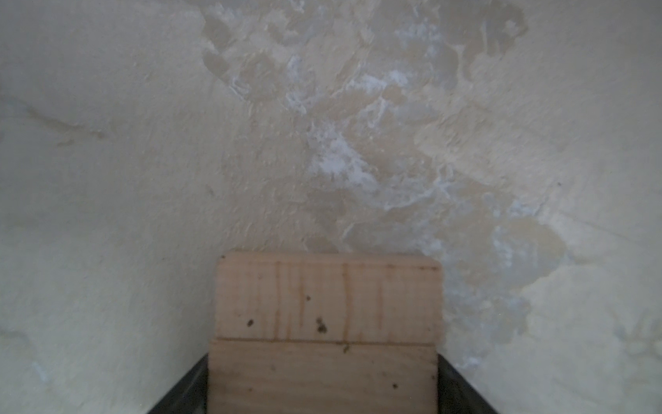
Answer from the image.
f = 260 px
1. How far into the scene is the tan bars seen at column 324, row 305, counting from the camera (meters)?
0.087
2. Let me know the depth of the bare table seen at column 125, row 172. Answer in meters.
0.101
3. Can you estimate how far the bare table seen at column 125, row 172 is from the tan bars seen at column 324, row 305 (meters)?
0.091
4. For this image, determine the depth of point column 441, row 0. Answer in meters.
0.102
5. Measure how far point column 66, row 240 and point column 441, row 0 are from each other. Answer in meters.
0.174
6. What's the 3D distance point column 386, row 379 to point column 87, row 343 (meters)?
0.113
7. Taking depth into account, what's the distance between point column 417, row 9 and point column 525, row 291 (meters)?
0.111
